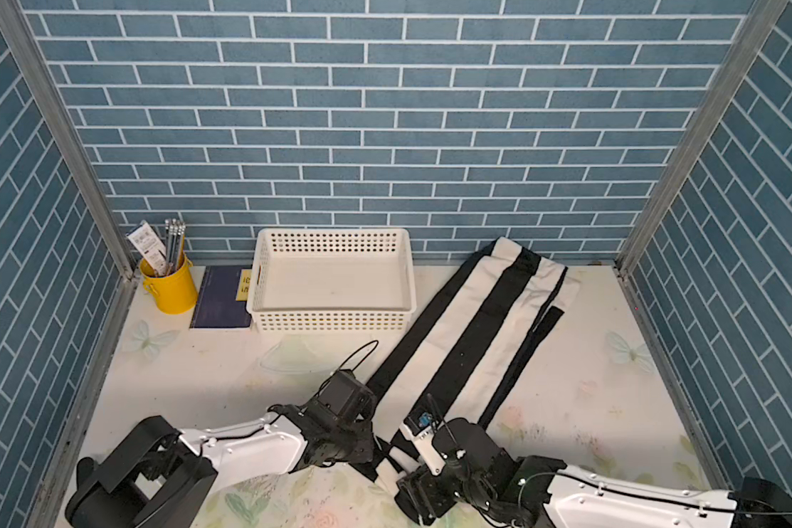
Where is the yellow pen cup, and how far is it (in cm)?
(176, 292), 108.4 cm
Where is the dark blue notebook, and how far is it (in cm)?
(218, 305), 113.2 cm
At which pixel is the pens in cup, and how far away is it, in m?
(174, 229), 1.044 m
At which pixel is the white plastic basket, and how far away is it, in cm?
(299, 279), 120.3 cm
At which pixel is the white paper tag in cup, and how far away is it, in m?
(144, 236), 1.053 m
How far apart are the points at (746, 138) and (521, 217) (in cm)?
41.2
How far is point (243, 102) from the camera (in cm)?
96.1
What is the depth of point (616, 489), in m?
0.548
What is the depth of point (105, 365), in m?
1.063
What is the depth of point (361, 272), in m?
1.218
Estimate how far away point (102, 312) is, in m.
1.169
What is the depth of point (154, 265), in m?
1.079
